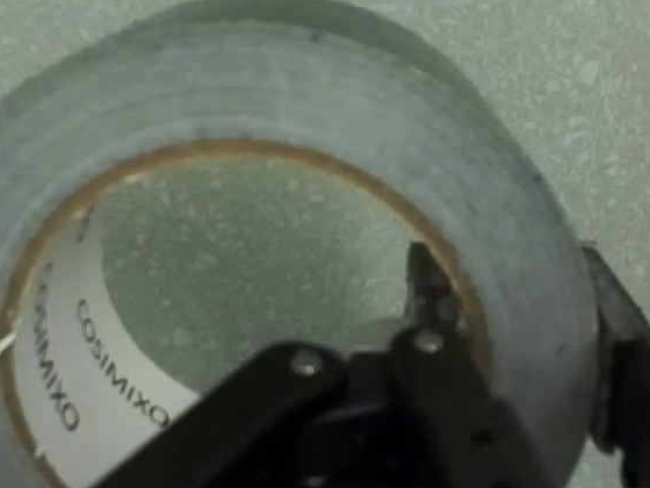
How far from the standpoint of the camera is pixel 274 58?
0.126 meters

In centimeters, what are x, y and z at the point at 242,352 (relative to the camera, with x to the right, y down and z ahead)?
(-3.0, 3.9, 31.1)

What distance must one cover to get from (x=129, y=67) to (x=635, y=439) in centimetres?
9.5

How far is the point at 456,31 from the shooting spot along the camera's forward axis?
0.258 m

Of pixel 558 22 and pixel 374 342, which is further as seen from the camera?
pixel 558 22

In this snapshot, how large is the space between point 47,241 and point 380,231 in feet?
0.531

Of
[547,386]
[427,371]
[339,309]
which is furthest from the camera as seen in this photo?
[339,309]

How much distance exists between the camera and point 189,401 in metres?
0.213

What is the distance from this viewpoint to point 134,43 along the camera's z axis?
129mm

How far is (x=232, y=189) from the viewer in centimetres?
28.8

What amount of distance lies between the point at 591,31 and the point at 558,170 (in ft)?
0.146

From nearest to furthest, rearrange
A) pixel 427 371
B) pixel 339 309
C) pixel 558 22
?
pixel 427 371
pixel 558 22
pixel 339 309

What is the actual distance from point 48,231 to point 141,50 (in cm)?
3.3

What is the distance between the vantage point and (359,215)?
28.6 cm

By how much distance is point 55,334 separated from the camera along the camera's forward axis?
16.7 centimetres

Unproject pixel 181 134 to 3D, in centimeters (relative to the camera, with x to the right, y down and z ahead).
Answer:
(-2.2, -1.7, 13.0)

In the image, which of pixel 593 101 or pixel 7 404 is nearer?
pixel 7 404

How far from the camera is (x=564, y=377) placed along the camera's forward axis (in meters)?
0.140

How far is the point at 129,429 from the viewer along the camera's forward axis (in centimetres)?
18.3

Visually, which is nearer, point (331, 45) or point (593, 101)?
point (331, 45)

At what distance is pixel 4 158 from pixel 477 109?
7.4 cm

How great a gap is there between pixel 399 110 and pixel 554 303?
0.132 feet

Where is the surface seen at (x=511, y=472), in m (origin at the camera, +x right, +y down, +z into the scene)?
(0.020, 0.024, 0.093)
